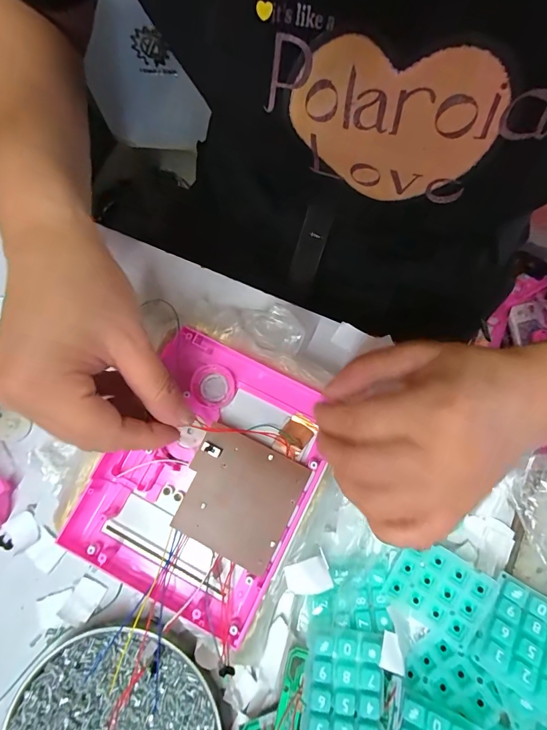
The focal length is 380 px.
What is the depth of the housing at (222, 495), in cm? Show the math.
Endpoints: (278, 371), (155, 602)
Physical size ≈ 17.6 cm
Apparent size = sqrt((278 - 155)^2 + (602 - 371)^2) = 262 px
Depth = focal length * physical size / apparent size = 380 * 17.6 / 262 = 25.5 cm
